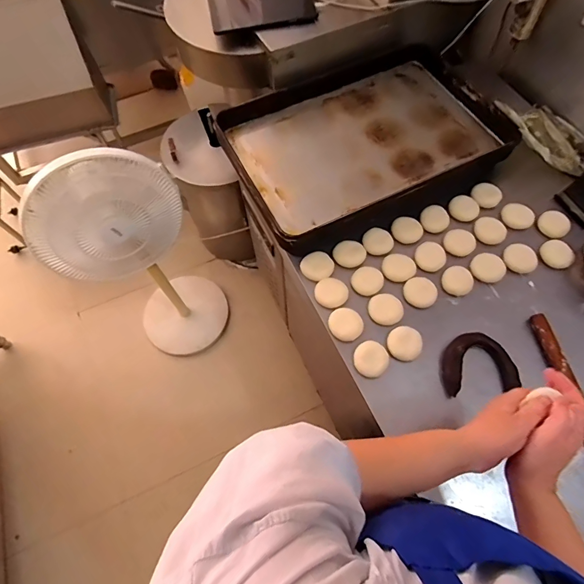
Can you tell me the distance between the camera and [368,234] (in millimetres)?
794

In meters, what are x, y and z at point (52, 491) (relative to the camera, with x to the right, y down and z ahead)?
(-0.766, 0.639, 1.198)

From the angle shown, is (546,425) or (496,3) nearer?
(546,425)

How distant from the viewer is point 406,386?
67.5cm

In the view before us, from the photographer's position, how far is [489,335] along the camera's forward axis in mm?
703

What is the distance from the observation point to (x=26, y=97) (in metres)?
1.166

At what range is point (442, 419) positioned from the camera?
0.664m

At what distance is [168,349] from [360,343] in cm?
96.1

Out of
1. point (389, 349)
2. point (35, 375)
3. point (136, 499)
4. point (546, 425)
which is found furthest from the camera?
point (35, 375)

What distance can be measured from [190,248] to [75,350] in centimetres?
60.7

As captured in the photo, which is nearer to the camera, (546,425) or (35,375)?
(546,425)

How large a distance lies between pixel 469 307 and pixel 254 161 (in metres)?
0.545

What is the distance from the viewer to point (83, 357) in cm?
147.6

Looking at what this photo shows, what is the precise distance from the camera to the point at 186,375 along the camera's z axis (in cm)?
147.3

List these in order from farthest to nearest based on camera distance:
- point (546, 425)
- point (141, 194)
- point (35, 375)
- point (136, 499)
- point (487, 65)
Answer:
point (35, 375), point (136, 499), point (487, 65), point (141, 194), point (546, 425)

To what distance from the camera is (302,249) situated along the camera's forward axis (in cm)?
75.3

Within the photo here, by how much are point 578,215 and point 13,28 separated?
154.5 cm

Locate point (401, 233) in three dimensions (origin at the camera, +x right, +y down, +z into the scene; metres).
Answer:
(0.234, -0.125, 0.794)

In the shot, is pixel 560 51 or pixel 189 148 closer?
pixel 560 51

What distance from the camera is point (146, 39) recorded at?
1801 mm

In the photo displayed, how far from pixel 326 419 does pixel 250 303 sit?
0.572 m

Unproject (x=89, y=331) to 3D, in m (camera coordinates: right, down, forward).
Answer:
(-0.824, 0.162, 1.521)

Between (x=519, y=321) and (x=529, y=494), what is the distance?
0.396 m
